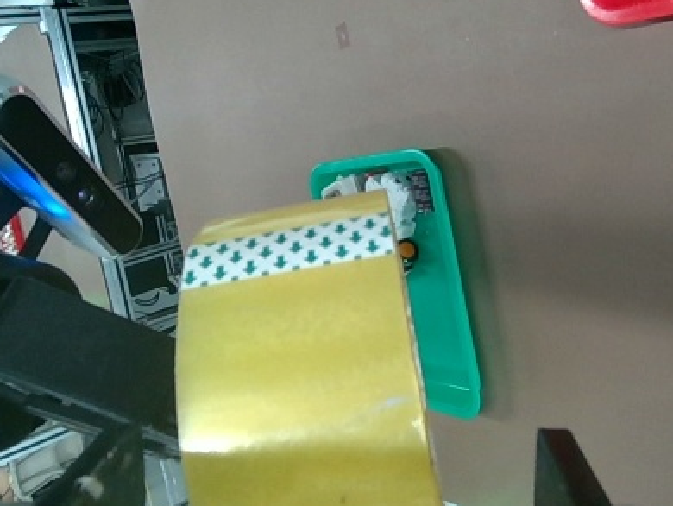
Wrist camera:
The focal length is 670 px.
distance camera the surface at [266, 335]
Answer: about 144 mm
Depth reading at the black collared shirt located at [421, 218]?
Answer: black collared shirt not found
Give the pixel coordinates of a can.
Answer: not in frame
Camera-to-roll located at [309, 403] range?
Answer: about 139 mm
